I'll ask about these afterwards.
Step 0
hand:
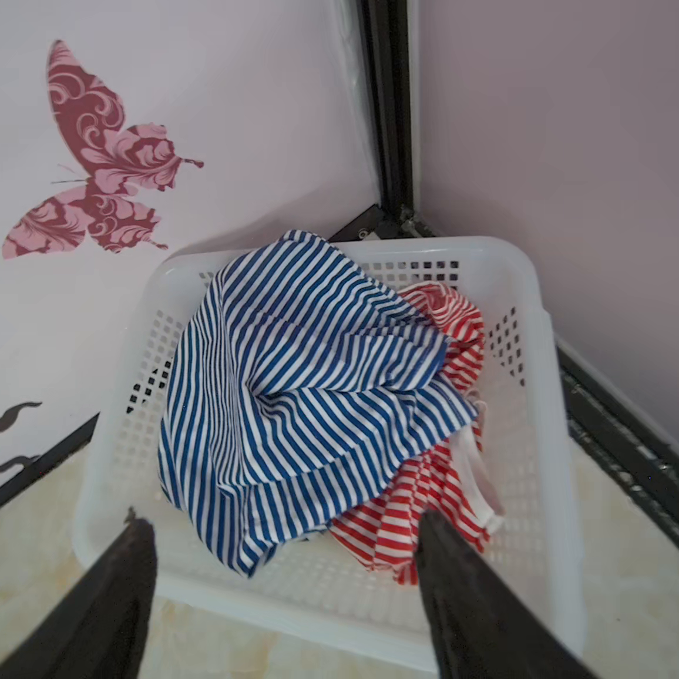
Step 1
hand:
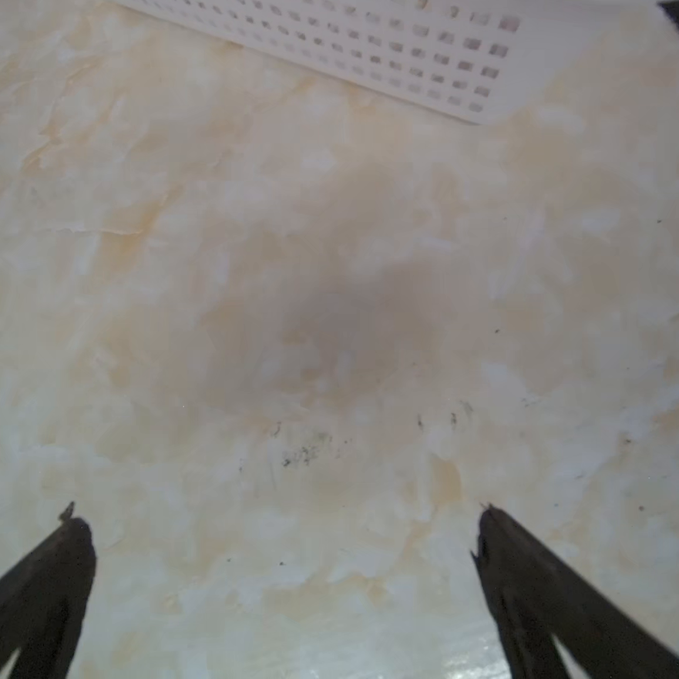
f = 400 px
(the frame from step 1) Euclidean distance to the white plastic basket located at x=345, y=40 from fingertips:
20.2cm
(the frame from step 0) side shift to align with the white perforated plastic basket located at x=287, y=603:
right: 0.3cm
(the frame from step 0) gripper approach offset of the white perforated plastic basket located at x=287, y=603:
8.5cm
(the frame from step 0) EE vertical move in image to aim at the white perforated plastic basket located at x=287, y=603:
down
